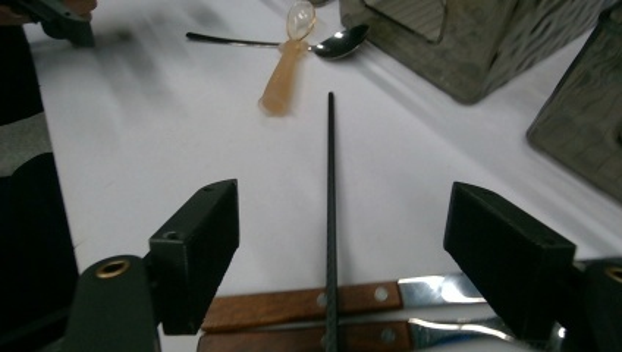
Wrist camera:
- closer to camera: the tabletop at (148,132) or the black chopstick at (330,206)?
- The black chopstick.
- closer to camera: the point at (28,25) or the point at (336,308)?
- The point at (336,308).
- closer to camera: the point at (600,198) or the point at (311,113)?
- The point at (600,198).
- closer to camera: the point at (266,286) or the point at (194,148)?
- The point at (266,286).
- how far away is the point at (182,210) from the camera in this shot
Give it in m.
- 0.079 m.
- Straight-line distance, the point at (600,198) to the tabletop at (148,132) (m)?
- 0.295 m.
